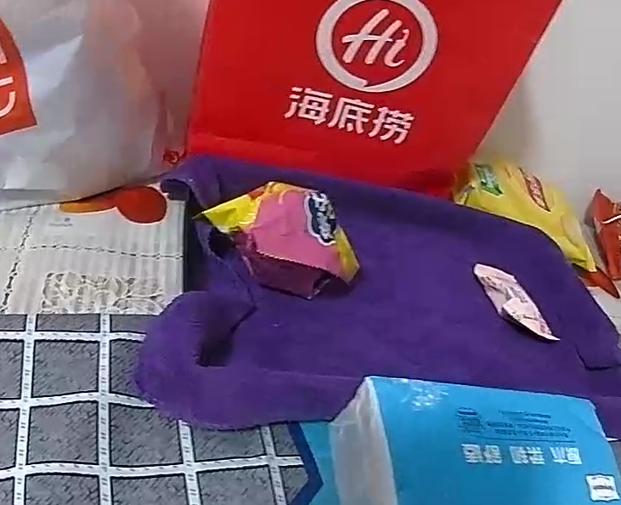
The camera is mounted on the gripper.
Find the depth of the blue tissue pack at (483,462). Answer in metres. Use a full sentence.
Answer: The range from the camera to the blue tissue pack at (483,462) is 0.213 m.
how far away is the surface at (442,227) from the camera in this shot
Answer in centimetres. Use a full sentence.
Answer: In this image, the depth of the surface at (442,227) is roughly 44.5 cm.
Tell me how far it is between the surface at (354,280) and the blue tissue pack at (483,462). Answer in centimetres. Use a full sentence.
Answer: The segment joining the surface at (354,280) and the blue tissue pack at (483,462) has a length of 18.1 cm.
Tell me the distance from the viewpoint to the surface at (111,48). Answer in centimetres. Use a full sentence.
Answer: The camera sees the surface at (111,48) at a depth of 30.4 cm.
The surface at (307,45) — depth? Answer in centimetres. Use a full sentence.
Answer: The camera is separated from the surface at (307,45) by 35.1 cm.
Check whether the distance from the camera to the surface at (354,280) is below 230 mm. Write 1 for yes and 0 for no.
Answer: 0
